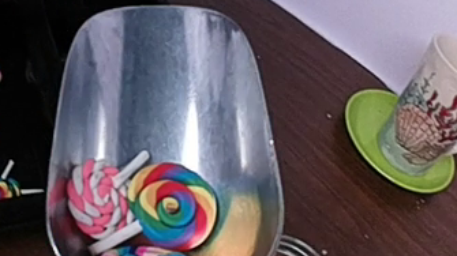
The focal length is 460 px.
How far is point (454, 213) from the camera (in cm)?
42.8
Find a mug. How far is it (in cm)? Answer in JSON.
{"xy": [456, 87], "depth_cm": 36.6}
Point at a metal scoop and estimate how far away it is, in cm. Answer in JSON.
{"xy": [161, 79], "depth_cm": 13.9}
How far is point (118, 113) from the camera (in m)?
0.133
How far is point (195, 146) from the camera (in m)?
0.130
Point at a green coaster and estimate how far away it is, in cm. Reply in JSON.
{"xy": [370, 106], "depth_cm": 51.2}
